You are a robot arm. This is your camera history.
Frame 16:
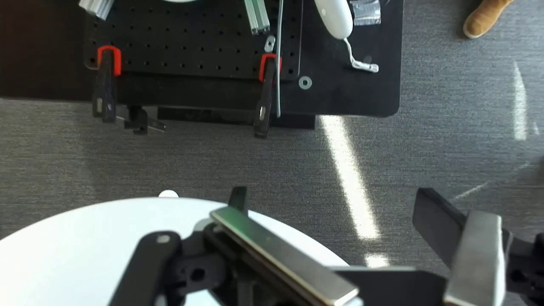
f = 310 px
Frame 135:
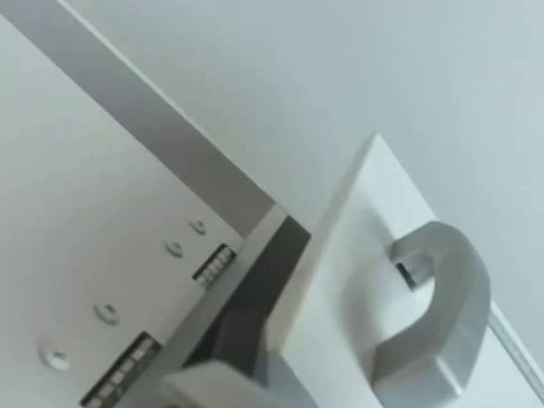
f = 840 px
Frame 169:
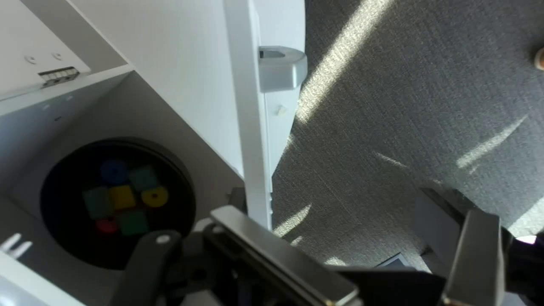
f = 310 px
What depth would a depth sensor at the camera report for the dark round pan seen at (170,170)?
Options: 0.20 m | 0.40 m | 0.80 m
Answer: 0.40 m
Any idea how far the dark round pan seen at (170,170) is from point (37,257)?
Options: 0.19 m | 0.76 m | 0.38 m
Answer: 0.19 m
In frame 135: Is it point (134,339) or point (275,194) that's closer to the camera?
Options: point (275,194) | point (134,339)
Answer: point (134,339)
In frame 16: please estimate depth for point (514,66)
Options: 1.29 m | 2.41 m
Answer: 1.29 m
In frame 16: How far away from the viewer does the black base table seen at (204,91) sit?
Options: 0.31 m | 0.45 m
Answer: 0.45 m
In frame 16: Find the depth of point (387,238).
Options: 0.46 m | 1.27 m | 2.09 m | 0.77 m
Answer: 1.27 m
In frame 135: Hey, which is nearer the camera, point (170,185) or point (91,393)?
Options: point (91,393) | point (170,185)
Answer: point (91,393)
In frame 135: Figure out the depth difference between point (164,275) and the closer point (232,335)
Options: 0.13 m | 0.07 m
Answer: 0.13 m
